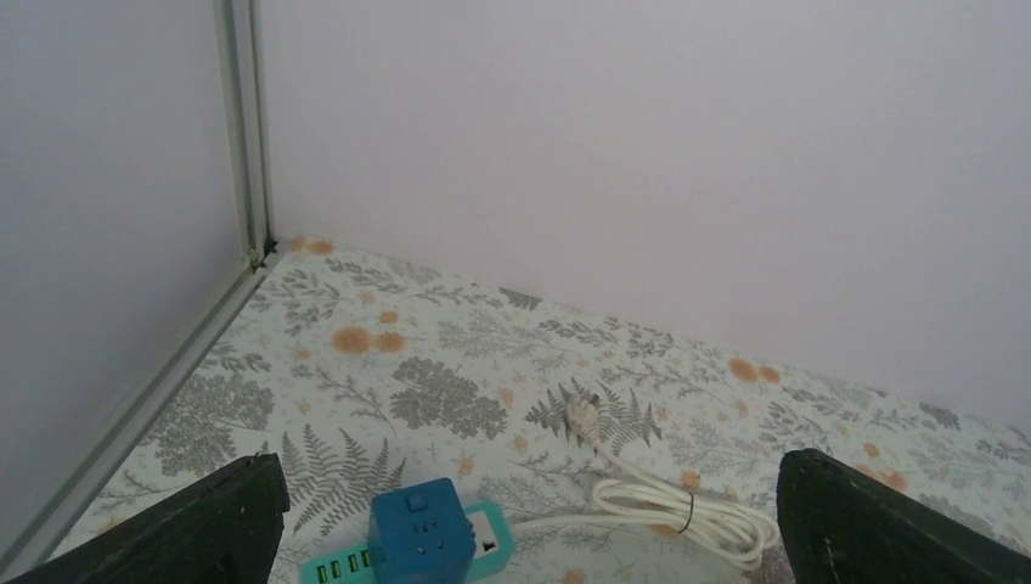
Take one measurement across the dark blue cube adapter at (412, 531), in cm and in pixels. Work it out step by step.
True size ≈ 7.0 cm
Endpoints: (368, 531), (472, 531)
Apparent size = 472 - 368 = 104 px
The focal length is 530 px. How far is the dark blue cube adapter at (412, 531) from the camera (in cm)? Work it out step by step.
Distance = focal length · true size / apparent size = 530 · 7.0 / 104 = 35.7 cm
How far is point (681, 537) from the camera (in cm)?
49.4
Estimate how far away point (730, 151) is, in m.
0.536
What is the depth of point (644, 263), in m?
0.641
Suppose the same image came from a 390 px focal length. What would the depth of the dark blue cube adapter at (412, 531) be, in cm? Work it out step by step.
Distance = focal length · true size / apparent size = 390 · 7.0 / 104 = 26.2 cm
